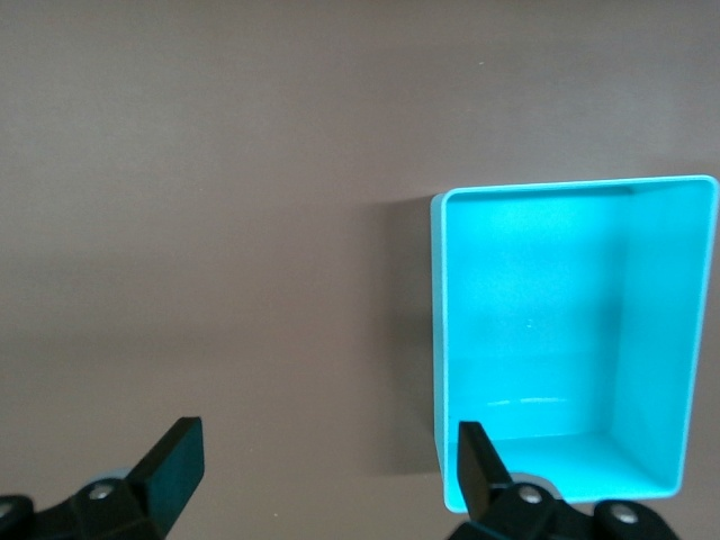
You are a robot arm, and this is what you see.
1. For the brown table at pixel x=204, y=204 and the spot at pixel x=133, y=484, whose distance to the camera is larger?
The brown table at pixel x=204, y=204.
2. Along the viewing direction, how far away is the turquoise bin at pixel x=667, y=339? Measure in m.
That's 0.442 meters.
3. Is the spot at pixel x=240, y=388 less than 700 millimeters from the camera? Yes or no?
yes
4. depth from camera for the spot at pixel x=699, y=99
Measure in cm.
It's about 44.9 centimeters away.
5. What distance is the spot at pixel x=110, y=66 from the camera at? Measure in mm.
Close to 422 millimeters.
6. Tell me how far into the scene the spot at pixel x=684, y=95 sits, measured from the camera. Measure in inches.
Looks like 17.6 inches.
